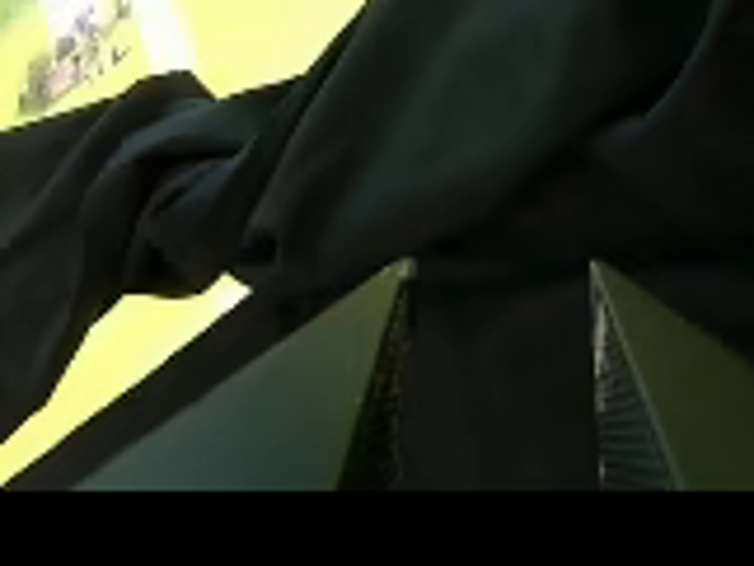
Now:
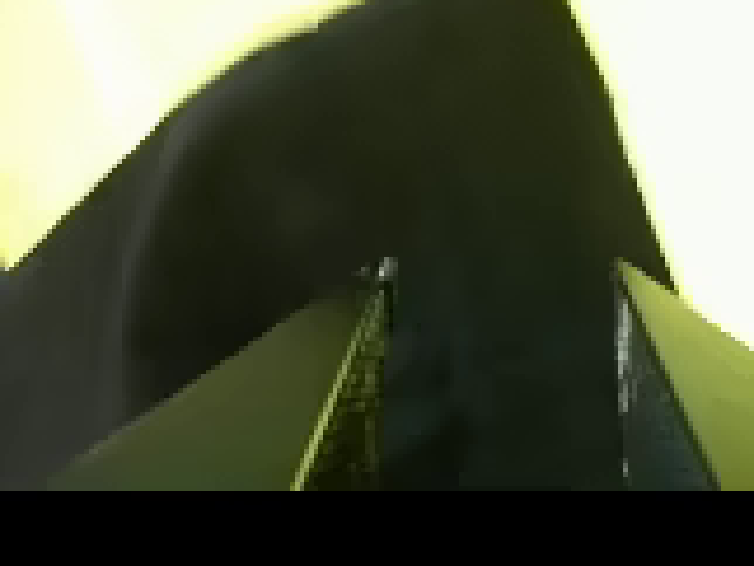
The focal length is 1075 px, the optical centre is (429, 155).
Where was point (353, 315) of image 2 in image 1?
on the gripper
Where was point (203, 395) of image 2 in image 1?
on the gripper
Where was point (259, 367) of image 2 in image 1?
on the gripper
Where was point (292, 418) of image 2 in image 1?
on the gripper
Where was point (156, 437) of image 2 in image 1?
on the gripper
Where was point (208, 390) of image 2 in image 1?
on the gripper
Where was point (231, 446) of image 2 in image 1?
on the gripper
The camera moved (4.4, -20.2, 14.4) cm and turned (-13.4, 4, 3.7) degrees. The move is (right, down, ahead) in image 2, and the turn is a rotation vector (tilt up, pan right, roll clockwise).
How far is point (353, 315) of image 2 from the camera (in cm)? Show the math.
Same point in image 1: it moves with the camera, so can't triangulate
Depth by eye ≈ 14.8 cm
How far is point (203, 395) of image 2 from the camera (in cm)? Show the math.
Same point in image 1: it moves with the camera, so can't triangulate
Depth by eye ≈ 12.5 cm
